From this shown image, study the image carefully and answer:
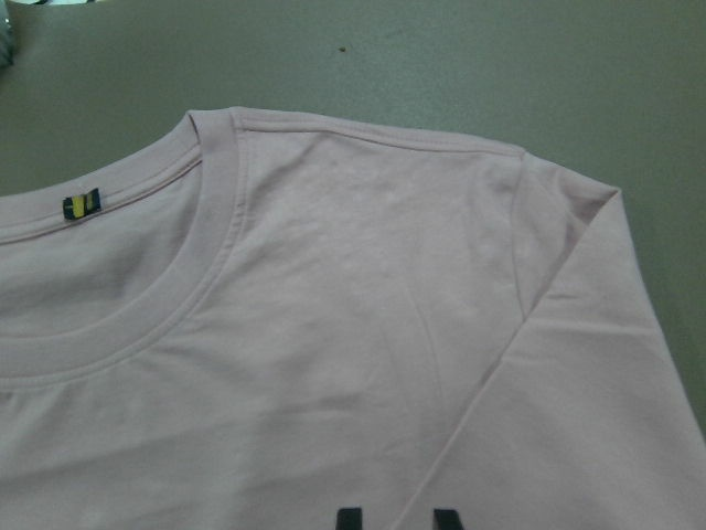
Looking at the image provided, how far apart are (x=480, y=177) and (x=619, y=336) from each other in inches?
3.35

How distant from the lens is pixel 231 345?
0.676 feet

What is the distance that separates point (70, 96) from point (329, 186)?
14.2cm

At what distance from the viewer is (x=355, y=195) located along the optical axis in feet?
0.740

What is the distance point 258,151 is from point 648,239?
6.81 inches

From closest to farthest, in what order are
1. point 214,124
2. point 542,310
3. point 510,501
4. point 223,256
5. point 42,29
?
point 510,501 → point 542,310 → point 223,256 → point 214,124 → point 42,29

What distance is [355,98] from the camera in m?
0.244

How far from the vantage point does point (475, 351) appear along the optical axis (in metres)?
0.199

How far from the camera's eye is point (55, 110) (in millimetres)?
252

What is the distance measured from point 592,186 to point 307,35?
15.6 cm

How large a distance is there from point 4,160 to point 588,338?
0.273 metres

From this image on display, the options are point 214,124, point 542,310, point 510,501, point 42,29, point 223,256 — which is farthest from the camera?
point 42,29

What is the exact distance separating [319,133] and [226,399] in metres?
0.124

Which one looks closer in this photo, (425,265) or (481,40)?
(425,265)

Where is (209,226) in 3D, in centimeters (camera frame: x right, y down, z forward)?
(-6.4, -1.6, 22.4)

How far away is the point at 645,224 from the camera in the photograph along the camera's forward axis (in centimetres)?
21.4

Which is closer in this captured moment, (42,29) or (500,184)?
(500,184)

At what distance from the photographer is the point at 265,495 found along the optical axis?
0.612 ft

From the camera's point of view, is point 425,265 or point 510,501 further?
point 425,265

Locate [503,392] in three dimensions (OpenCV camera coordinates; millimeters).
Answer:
(56, 48, 190)

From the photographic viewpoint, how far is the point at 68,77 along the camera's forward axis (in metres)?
0.258

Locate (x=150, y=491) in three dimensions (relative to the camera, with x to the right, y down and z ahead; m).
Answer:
(-0.076, 0.085, 0.189)

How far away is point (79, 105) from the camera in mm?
252
